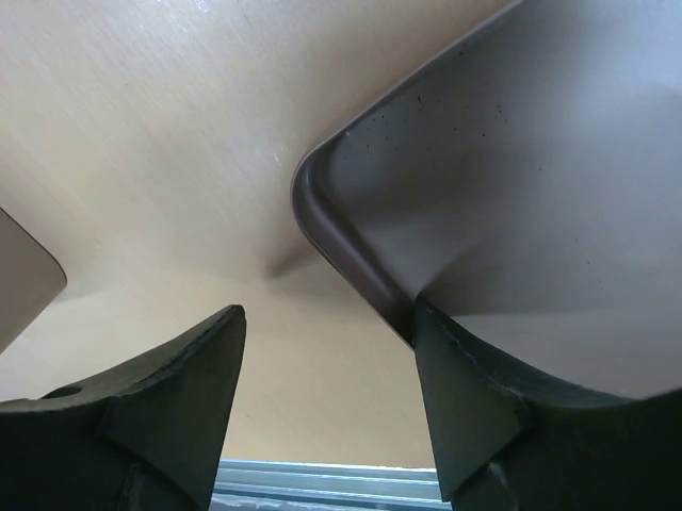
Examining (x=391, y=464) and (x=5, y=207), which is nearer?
(x=5, y=207)

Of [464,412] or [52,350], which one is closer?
[464,412]

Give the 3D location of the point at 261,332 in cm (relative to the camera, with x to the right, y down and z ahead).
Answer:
(-3.5, 3.2, 18.0)

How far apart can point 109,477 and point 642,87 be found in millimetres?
126

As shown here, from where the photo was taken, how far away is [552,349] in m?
0.149

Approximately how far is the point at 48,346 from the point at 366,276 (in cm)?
19.8

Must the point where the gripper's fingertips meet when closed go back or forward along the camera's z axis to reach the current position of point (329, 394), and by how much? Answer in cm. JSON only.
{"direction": "forward", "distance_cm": 5.2}

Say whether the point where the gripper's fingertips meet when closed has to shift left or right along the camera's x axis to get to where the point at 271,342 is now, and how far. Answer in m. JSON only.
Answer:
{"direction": "left", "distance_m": 0.026}

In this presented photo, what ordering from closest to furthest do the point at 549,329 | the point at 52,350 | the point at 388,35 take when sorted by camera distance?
the point at 388,35, the point at 549,329, the point at 52,350

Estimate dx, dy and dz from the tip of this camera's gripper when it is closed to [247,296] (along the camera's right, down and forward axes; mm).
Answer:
(-32, -4, 16)

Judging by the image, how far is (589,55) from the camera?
88mm

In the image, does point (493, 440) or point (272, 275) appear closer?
point (493, 440)

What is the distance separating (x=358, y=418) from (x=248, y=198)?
0.434 feet

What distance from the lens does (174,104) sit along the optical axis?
0.383 ft

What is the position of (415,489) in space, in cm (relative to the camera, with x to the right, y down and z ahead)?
(4.4, 14.1, 25.6)

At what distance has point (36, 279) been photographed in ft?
0.589

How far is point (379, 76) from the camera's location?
3.95 inches

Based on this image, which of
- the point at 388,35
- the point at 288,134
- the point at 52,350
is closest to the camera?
the point at 388,35

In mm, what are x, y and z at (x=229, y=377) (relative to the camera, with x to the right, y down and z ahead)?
(-35, 37, 129)

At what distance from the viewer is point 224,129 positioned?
11.9 centimetres

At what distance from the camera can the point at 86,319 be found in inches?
8.07

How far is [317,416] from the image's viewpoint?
22.0 cm

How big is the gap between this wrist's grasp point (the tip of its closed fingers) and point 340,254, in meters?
0.023

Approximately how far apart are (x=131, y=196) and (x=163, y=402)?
87 mm

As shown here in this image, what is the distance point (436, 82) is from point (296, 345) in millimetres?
121

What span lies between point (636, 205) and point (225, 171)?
114 mm

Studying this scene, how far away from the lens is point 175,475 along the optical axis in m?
0.088
